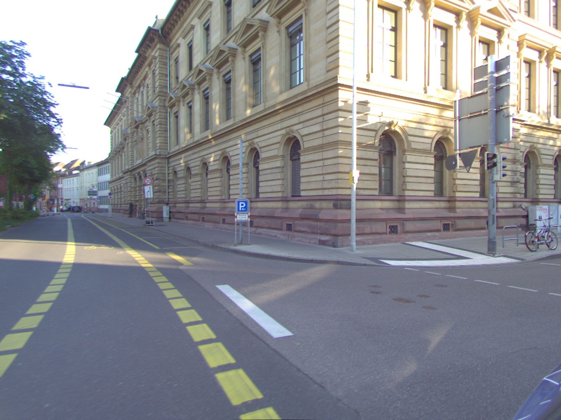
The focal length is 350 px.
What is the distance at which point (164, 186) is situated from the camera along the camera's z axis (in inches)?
1211

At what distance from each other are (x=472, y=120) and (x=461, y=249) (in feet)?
14.5

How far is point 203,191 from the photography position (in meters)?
24.3

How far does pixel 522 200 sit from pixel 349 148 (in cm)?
1104

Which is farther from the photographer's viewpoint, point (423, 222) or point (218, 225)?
point (218, 225)

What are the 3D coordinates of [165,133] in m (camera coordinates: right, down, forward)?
(-10.29, -6.57, 30.80)

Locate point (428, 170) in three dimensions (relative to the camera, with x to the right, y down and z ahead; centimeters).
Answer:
(612, -159, 1445)

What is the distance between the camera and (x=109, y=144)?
6385 centimetres

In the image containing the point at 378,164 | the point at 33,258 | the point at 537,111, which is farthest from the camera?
the point at 537,111

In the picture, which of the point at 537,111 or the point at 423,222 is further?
the point at 537,111

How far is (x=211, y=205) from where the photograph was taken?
22.4 m

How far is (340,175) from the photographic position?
1247 cm

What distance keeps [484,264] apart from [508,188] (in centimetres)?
947

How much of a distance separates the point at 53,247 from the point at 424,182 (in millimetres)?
14419

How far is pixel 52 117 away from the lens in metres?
17.1

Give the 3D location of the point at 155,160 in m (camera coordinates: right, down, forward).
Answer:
(-11.28, -4.28, 31.12)

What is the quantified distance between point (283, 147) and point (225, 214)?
6.67 metres

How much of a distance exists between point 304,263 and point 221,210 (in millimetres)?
11692

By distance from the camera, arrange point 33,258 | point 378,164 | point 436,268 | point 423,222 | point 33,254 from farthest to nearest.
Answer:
1. point 423,222
2. point 378,164
3. point 33,254
4. point 33,258
5. point 436,268

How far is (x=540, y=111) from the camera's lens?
19.1 m

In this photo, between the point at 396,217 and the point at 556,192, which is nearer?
the point at 396,217

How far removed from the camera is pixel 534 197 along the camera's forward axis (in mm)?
19318

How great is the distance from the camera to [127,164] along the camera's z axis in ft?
146
